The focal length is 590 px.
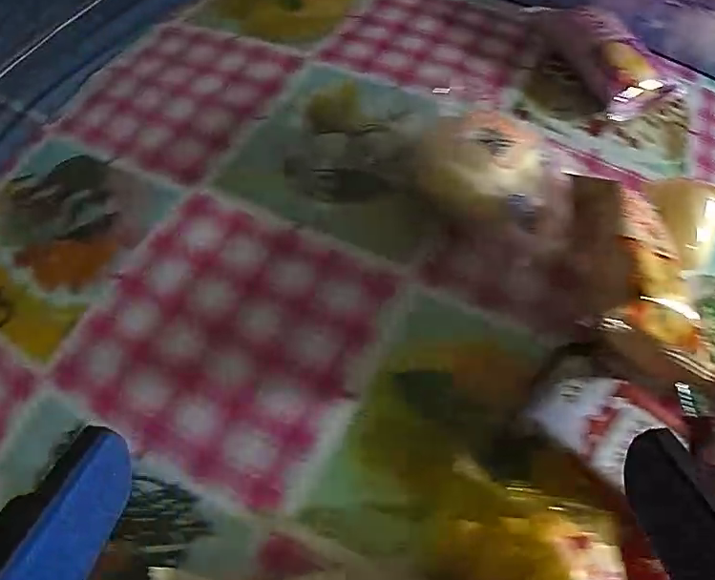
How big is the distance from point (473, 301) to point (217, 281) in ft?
0.388

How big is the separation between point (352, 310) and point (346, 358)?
2.3 cm

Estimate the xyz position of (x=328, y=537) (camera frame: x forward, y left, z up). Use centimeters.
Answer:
(20.7, 1.1, -9.3)

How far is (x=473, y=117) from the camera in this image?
0.855ft

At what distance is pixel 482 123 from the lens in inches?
10.18

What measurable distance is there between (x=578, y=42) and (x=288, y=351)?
26.3 cm

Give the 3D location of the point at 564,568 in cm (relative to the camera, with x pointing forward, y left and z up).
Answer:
(15.0, -6.0, -8.2)

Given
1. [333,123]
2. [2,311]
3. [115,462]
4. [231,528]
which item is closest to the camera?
[115,462]

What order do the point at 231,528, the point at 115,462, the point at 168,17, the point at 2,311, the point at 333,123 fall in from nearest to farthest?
the point at 115,462 < the point at 231,528 < the point at 2,311 < the point at 333,123 < the point at 168,17

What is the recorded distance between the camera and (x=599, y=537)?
0.164 m

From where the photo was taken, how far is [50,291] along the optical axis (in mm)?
264

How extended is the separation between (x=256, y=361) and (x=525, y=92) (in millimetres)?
234

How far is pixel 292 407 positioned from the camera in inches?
9.26

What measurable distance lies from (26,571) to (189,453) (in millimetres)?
159

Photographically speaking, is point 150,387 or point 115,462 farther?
point 150,387

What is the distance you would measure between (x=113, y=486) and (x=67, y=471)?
1.3 cm

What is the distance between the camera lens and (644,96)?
31.2cm

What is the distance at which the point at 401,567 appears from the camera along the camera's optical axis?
0.656 feet

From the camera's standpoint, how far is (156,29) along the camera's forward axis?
385mm

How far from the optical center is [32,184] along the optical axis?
30.3 cm

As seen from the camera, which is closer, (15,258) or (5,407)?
(5,407)

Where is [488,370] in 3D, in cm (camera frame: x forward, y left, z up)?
(24.3, -5.5, -3.5)

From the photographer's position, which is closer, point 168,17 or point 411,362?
point 411,362
